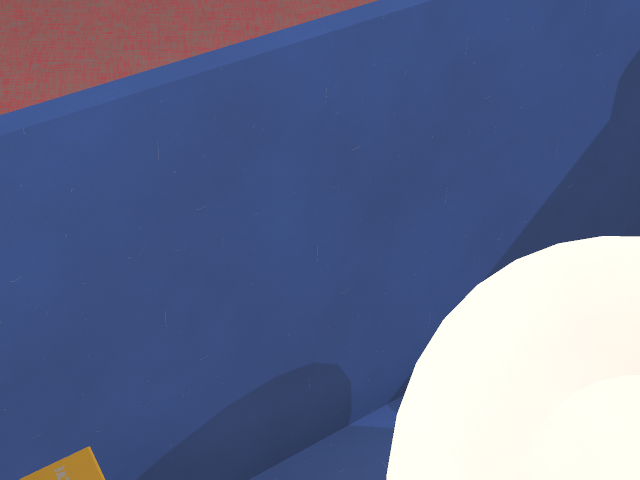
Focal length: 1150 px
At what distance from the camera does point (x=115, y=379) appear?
0.439 meters
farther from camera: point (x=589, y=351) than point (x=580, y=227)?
no
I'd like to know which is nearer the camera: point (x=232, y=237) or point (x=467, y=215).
point (x=232, y=237)
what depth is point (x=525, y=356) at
0.464 meters
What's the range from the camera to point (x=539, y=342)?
0.469 meters
